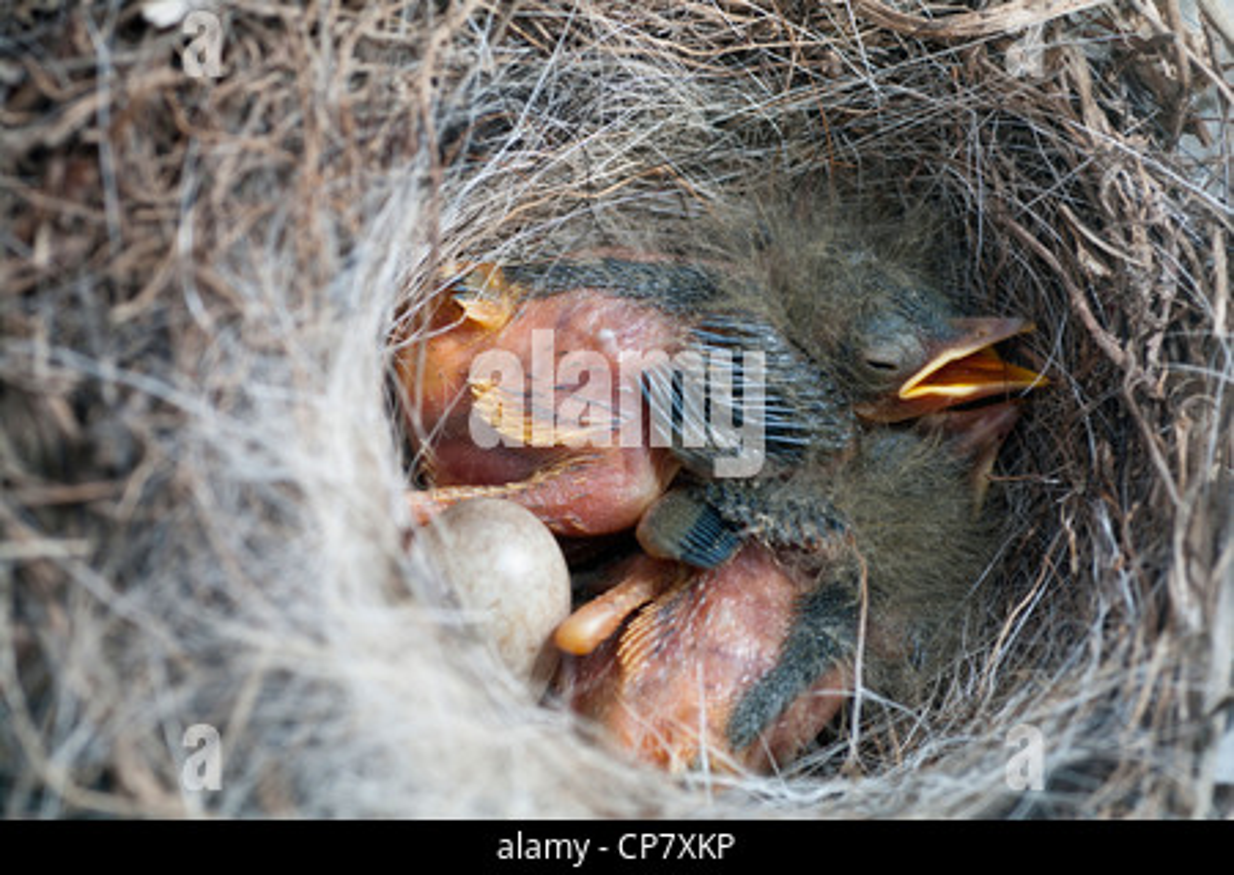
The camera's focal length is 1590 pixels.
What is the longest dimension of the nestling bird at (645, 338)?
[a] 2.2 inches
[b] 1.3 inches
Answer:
a
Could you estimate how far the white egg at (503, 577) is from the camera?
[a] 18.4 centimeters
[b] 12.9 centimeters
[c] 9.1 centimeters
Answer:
b
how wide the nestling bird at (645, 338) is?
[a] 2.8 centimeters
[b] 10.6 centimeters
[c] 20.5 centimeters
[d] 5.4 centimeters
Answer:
a
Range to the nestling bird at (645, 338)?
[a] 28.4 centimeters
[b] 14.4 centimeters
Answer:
b
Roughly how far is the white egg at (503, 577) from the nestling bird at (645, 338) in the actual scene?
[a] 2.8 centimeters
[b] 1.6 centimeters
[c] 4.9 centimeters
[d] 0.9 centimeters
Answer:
a
